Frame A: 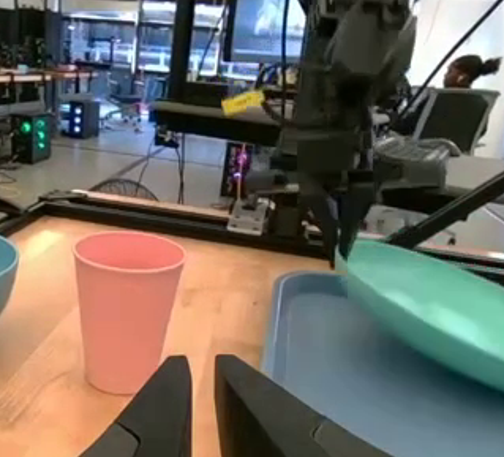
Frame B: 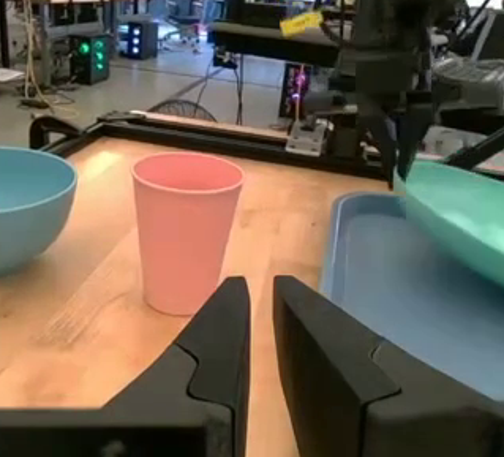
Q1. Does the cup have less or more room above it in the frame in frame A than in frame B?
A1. More.

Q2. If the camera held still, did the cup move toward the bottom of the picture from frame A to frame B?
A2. No.

